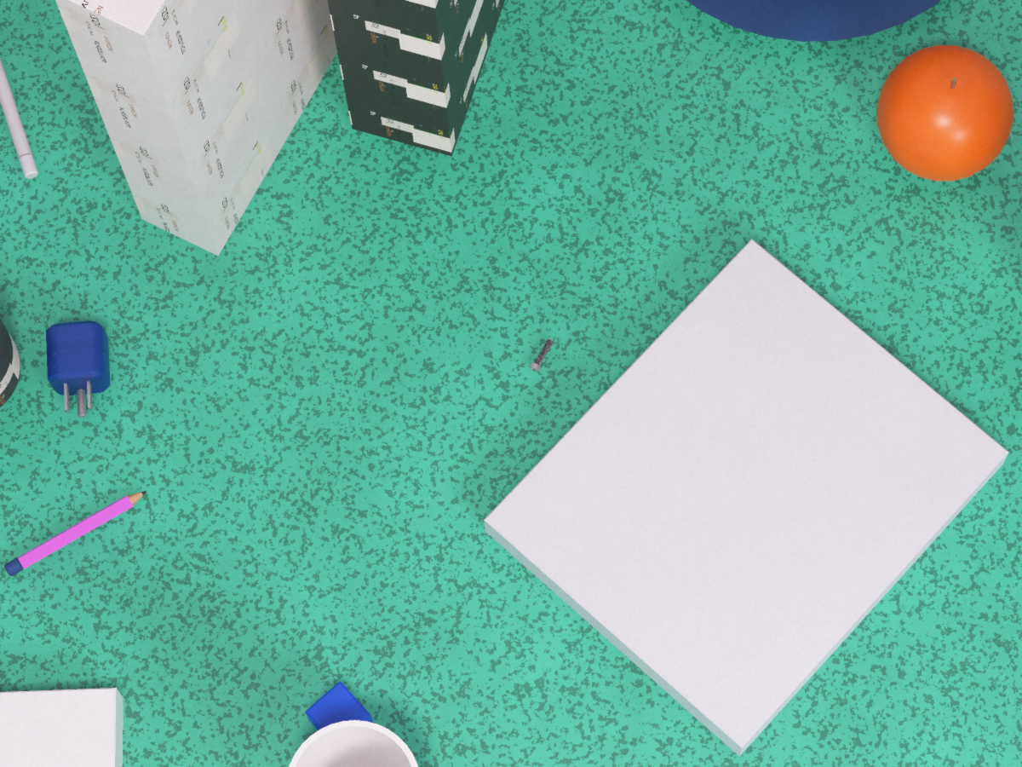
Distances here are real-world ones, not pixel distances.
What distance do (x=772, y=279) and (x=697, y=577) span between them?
0.579 feet

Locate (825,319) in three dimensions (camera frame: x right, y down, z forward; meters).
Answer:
(0.174, -0.036, 1.569)

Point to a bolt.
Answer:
[541,356]

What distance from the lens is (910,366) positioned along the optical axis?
158.5 centimetres

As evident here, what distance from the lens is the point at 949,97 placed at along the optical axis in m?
1.56

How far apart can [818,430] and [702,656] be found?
0.14m

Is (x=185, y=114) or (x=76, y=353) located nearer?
(x=185, y=114)

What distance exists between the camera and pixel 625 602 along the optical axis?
1.52m

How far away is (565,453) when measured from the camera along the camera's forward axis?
1548 mm

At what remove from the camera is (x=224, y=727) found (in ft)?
5.02

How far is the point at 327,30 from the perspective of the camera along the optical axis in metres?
1.61

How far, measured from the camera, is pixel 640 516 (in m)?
1.54

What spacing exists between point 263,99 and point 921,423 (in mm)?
402

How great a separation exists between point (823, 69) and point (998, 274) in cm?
15.9

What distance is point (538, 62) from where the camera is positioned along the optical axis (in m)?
1.65

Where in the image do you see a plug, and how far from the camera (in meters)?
[77, 361], 1.562 meters

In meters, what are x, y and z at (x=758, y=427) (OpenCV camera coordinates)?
(0.135, 0.024, 1.550)

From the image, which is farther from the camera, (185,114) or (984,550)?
(984,550)
